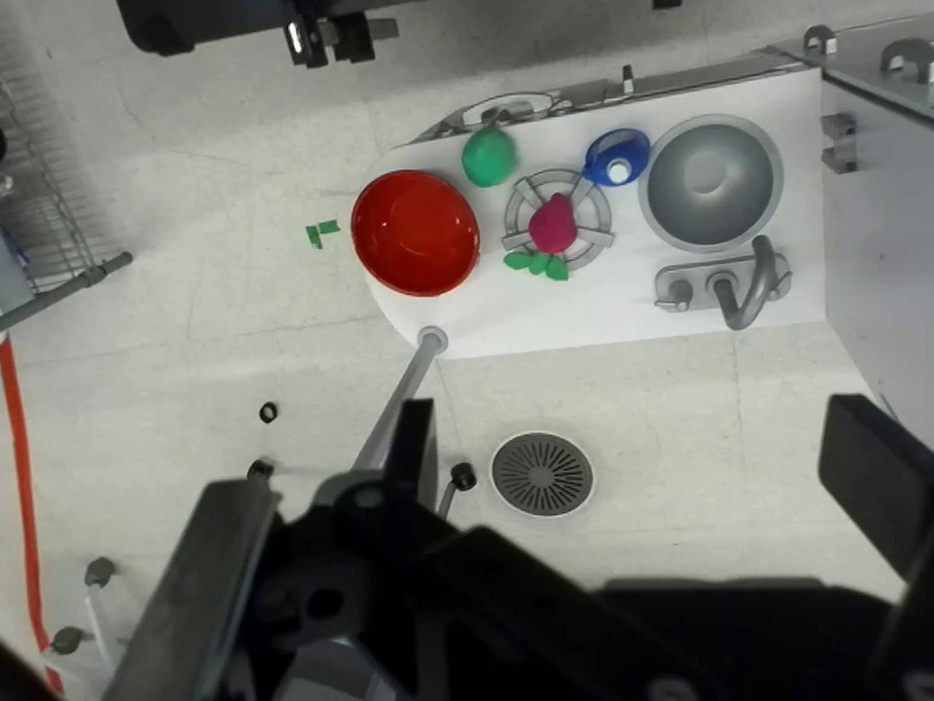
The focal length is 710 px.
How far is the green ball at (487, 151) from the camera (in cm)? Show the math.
Actual size: about 6.4 cm
Edge pixels: (480, 130), (498, 183)
Size in pixels = sqrt((498 - 480)^2 + (183 - 130)^2) = 56 px
Distance from the camera = focal length * actual size / size in pixels = 710 * 6.4 / 56 = 81.1 cm
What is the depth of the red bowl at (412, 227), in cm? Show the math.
Actual size: about 15.7 cm
Edge pixels: (351, 233), (478, 233)
Size in pixels = 478 - 351 = 127 px
Distance from the camera = focal length * actual size / size in pixels = 710 * 15.7 / 127 = 87.8 cm
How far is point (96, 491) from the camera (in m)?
1.933
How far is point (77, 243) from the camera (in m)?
1.526
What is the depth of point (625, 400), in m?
1.456
